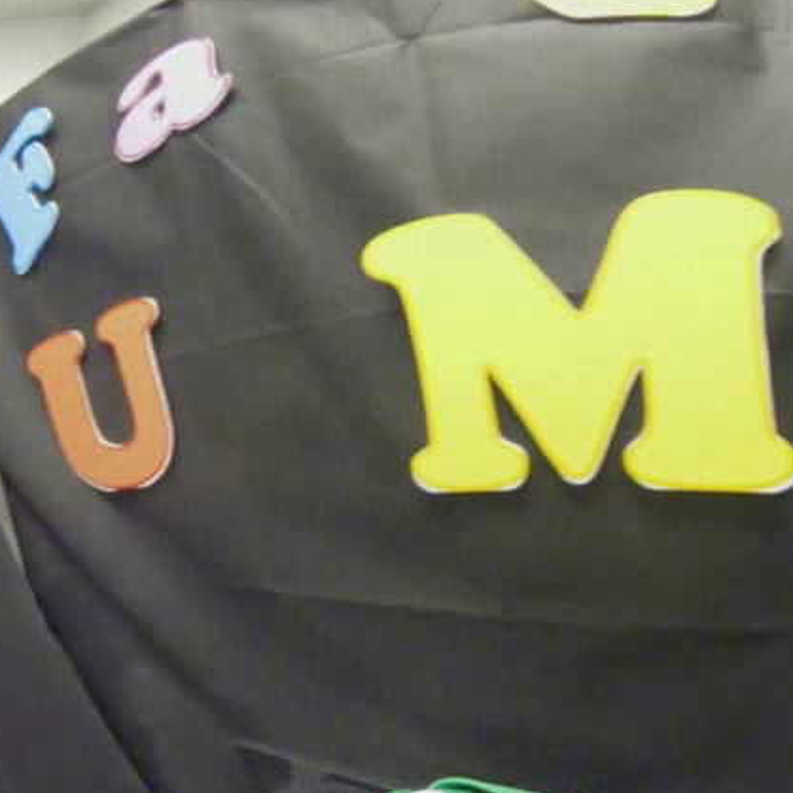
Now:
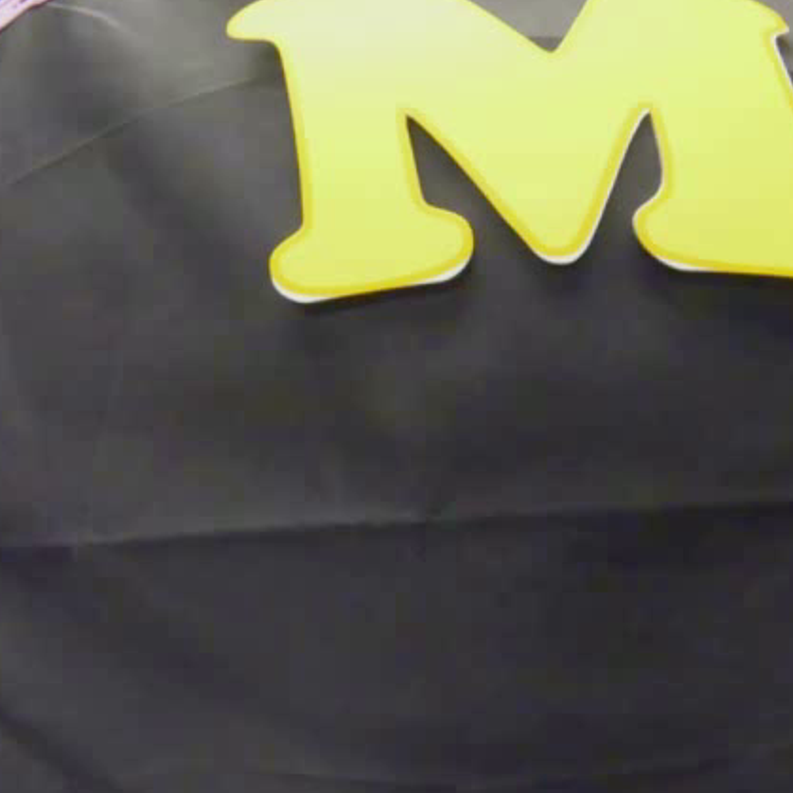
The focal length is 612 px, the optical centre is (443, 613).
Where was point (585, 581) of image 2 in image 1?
[600, 664]
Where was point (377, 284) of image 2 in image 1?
[473, 487]
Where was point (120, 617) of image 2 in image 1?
[308, 643]
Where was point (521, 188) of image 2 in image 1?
[555, 433]
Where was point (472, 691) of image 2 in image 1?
[528, 720]
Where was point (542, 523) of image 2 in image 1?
[573, 627]
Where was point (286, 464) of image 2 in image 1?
[423, 574]
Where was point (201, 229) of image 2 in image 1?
[369, 421]
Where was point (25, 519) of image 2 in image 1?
[248, 574]
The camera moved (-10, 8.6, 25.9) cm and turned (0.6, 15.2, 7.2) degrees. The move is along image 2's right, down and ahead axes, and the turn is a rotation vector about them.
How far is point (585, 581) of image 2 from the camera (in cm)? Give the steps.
In image 1: (600, 664)
Lens distortion: too large to triangulate
Depth by eye ~ 42.8 cm
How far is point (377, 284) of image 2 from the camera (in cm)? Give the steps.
In image 1: (473, 487)
Lens distortion: too large to triangulate
Depth by eye ~ 30.5 cm
